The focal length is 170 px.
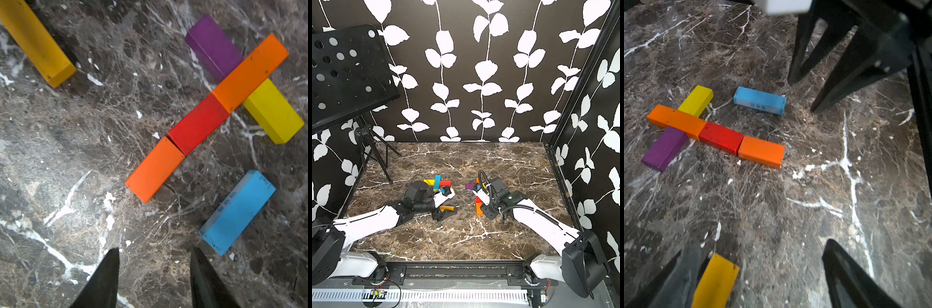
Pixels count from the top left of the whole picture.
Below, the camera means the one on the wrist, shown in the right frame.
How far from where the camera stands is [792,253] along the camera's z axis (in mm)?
196

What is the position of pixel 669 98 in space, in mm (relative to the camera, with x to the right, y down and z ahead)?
(-191, -91, 281)

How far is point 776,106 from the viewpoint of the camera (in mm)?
281

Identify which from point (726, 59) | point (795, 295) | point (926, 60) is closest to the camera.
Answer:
point (795, 295)

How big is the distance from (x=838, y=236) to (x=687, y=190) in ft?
0.63

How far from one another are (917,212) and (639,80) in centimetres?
47.8

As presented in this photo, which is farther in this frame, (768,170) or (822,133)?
(822,133)

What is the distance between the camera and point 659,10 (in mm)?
426

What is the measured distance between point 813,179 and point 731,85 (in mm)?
217

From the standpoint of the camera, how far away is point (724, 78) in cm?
32.2

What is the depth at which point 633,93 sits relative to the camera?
0.907ft

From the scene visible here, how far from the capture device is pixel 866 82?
0.526ft

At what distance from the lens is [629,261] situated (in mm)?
167

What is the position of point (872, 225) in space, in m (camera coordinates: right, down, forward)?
(0.112, 0.080, 0.224)

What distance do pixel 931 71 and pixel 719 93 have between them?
0.42 meters

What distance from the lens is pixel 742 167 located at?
237 millimetres

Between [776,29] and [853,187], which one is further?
[776,29]
